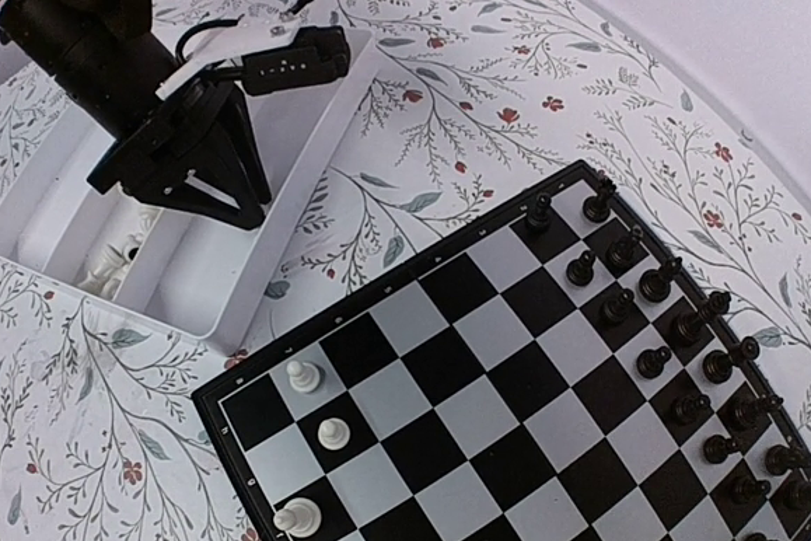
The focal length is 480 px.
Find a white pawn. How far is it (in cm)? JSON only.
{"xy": [299, 519], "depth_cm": 21.3}
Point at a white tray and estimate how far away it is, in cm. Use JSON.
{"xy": [198, 275], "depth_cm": 29.7}
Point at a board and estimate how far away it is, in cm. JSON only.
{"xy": [503, 415], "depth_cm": 22.8}
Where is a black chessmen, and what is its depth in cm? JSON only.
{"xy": [656, 281], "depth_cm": 23.1}
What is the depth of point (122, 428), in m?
0.27
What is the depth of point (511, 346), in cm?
24.0
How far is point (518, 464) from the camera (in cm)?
21.9
